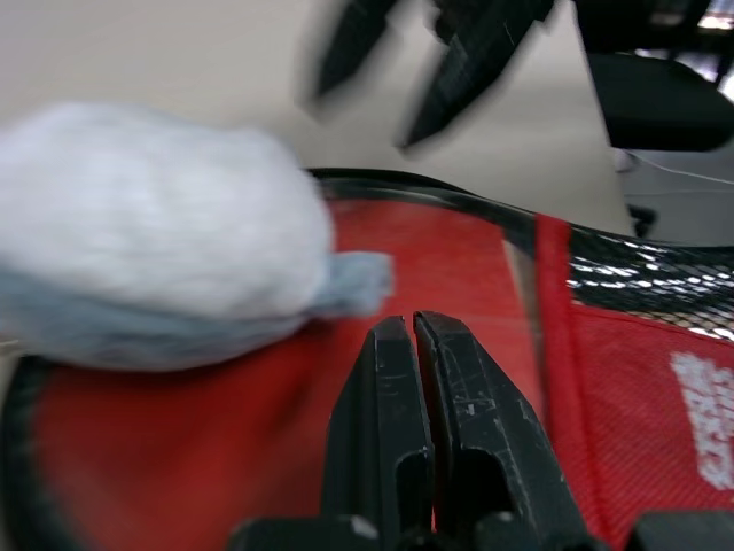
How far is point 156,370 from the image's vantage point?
4.52 inches

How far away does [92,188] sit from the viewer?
9.2 centimetres

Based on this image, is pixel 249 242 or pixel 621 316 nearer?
pixel 249 242

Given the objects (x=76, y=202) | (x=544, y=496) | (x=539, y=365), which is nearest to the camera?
(x=544, y=496)

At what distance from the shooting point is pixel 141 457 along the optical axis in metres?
0.113

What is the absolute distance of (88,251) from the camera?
8.9cm

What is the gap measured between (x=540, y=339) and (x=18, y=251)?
13.6 cm

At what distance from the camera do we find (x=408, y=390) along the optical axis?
2.67 inches

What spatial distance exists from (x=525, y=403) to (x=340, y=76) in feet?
0.465

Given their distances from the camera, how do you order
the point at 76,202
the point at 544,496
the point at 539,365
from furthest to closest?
the point at 539,365 → the point at 76,202 → the point at 544,496

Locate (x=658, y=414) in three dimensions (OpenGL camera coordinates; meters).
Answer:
(0.080, -0.038, -0.122)

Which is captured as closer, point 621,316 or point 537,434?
point 537,434

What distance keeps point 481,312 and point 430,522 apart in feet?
0.294

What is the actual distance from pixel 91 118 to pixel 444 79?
0.091 meters

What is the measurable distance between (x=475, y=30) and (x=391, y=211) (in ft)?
0.241

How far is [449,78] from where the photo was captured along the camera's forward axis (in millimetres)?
128

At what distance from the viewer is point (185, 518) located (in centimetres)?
10.4

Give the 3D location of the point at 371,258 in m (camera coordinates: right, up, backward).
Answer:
(0.001, 0.005, -0.124)

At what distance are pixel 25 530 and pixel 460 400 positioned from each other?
0.108m

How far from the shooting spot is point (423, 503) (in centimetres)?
6.2

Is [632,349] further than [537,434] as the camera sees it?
Yes

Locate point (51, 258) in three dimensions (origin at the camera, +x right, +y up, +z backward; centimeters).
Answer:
(-6.2, 0.4, -8.8)

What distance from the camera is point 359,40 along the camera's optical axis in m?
0.166
